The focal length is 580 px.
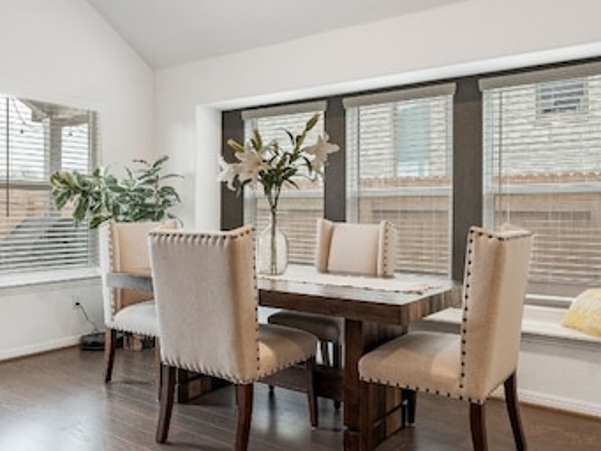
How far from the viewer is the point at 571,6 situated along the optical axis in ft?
10.2

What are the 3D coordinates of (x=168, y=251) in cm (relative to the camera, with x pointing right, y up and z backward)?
(-58, -11, -260)

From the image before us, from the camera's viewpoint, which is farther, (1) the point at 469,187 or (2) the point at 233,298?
(1) the point at 469,187

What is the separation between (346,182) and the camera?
4.55 meters

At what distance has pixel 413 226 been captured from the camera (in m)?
4.21

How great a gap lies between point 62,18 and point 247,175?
8.96 ft

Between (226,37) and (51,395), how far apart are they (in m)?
2.88

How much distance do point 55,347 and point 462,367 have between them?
3.55m

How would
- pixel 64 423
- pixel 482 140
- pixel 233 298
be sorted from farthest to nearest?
pixel 482 140 > pixel 64 423 > pixel 233 298

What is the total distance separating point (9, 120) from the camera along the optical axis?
4.43 m

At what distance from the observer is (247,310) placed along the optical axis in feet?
8.17

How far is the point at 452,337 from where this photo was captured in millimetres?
2695

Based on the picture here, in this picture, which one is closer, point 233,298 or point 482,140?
point 233,298

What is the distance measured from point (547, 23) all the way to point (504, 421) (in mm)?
2202

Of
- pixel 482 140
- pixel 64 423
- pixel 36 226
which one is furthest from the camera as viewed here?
pixel 36 226

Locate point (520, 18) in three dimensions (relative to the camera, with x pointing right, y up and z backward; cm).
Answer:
(128, 120, -328)

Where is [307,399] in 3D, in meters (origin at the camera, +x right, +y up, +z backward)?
(0.05, -0.98, -3.28)

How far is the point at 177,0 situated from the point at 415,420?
3470 mm

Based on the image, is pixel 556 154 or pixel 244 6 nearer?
pixel 556 154

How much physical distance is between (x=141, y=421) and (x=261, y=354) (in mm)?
929

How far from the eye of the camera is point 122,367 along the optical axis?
417 cm

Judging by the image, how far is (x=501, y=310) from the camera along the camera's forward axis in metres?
2.24

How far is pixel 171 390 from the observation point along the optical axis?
110 inches
